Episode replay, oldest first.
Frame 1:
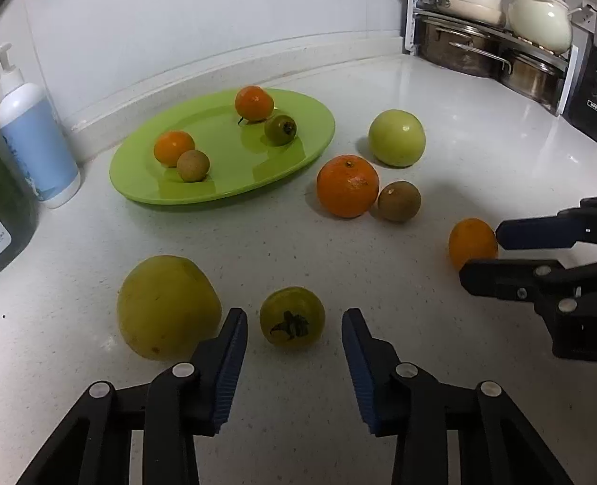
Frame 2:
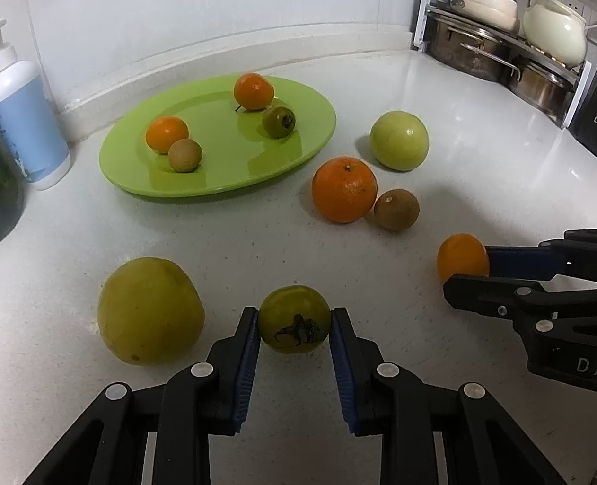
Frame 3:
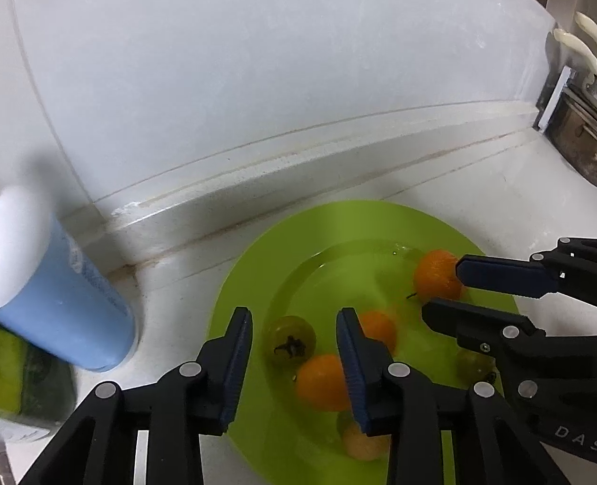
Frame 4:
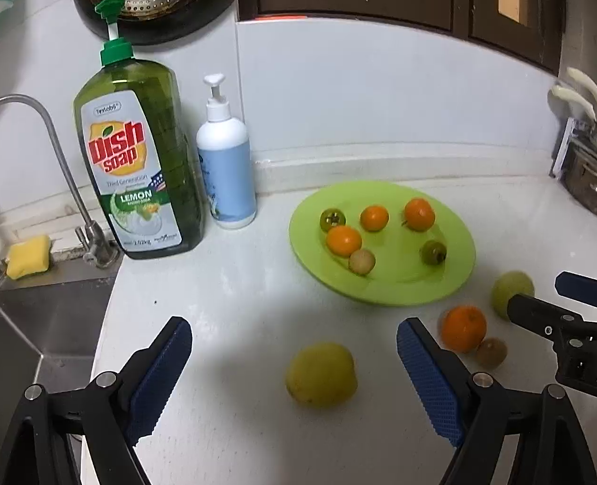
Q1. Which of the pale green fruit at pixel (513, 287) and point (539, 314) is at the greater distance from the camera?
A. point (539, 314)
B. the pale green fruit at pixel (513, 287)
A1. B

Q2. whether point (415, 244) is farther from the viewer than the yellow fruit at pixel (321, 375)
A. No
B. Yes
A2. B

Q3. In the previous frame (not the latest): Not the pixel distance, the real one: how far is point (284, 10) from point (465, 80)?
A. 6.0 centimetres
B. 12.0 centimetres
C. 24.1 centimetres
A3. C

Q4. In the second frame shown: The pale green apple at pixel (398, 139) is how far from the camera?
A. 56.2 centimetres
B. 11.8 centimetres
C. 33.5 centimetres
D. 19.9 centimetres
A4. D

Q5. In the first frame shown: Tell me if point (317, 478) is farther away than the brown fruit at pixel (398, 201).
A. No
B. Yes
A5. A

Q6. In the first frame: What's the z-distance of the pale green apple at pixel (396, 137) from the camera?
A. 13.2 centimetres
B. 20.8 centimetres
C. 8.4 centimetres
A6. B

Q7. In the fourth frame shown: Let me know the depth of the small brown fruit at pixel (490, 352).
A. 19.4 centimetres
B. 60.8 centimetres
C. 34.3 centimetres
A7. A

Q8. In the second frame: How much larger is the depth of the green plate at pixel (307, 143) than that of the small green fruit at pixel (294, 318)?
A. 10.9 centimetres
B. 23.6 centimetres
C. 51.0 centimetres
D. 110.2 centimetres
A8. A

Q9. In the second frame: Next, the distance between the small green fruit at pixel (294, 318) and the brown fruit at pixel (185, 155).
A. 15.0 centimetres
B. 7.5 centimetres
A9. A

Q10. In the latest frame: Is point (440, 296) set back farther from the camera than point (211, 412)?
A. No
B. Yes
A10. B

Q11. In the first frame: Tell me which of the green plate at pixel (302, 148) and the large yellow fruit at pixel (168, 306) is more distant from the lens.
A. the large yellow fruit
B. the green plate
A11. B

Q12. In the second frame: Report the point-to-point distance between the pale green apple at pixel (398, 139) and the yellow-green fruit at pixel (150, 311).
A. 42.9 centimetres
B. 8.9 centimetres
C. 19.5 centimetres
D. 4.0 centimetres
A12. C

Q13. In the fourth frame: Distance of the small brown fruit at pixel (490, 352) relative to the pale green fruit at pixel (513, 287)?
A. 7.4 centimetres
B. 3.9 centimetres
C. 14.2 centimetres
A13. A

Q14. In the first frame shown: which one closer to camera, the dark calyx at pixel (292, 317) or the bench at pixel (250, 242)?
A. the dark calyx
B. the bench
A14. A

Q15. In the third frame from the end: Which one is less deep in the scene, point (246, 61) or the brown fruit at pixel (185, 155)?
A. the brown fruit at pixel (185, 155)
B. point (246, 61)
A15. A

